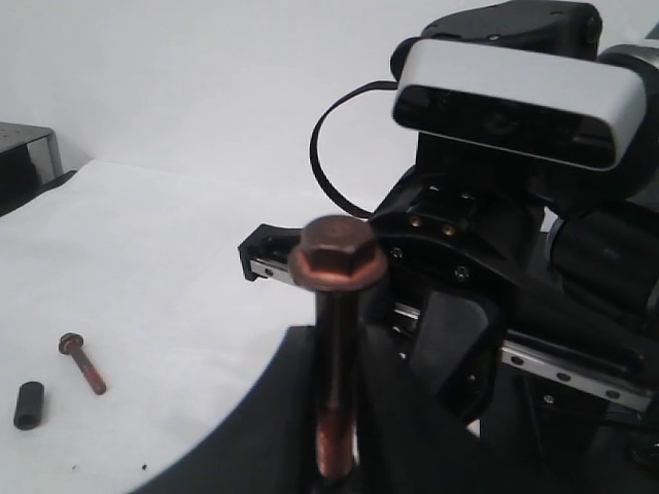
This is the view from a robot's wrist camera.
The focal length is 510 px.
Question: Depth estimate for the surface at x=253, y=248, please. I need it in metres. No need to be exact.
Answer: 0.21

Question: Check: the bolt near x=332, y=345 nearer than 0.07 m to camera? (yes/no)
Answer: No

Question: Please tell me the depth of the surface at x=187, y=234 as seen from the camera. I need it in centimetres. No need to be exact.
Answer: 64

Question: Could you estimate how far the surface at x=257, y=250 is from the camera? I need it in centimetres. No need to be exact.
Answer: 21

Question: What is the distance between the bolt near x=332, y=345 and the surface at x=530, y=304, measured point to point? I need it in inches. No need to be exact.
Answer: 3

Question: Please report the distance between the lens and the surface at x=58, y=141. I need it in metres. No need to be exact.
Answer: 0.84

